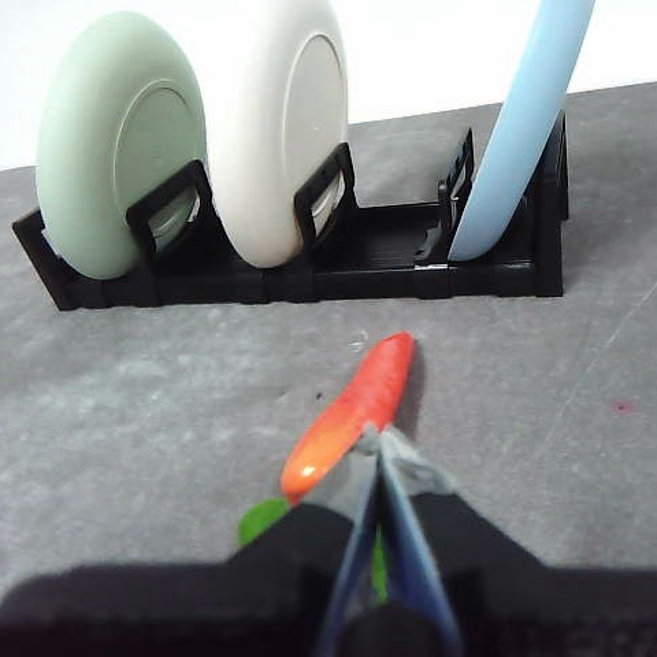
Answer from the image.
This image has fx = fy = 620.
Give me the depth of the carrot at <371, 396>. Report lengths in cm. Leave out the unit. 29.7
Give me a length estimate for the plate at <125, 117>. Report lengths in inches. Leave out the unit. 6.6
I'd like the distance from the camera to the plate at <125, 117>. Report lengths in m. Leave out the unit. 0.416
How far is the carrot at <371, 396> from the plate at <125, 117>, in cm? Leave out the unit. 26.9
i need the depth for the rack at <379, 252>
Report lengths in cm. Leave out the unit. 46.9
